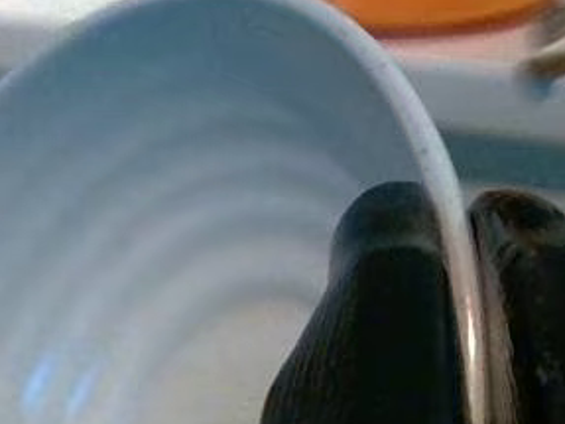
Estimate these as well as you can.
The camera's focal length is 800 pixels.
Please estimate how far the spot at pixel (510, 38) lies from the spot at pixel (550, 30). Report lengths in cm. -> 2.6
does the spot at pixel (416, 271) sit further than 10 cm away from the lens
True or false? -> false
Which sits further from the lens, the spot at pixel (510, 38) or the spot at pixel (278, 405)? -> spot at pixel (510, 38)
